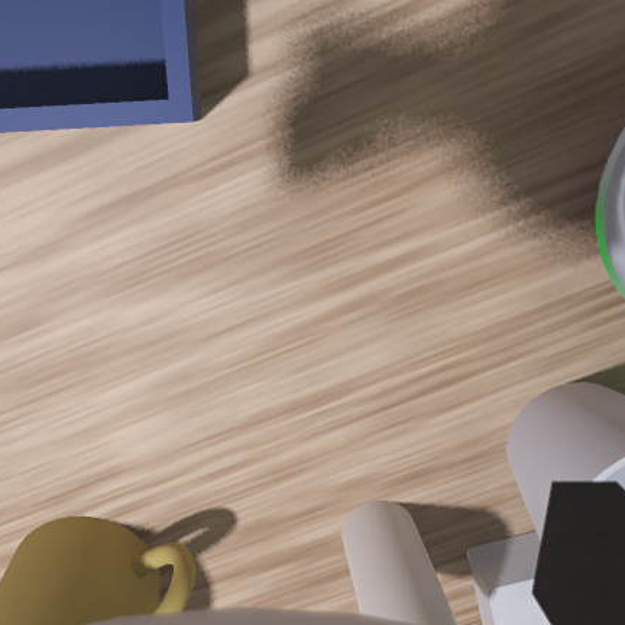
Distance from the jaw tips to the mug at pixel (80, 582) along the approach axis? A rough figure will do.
0.15 m
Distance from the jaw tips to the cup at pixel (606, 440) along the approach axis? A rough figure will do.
0.14 m
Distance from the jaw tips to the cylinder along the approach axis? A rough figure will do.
0.15 m
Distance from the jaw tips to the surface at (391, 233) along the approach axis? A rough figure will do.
0.20 m
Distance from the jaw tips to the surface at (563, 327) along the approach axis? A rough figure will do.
0.20 m
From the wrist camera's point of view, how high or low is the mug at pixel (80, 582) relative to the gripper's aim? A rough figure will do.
0.14 m down
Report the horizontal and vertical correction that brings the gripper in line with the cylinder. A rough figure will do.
0.07 m to the right / 0.13 m down
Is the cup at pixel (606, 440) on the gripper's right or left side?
right
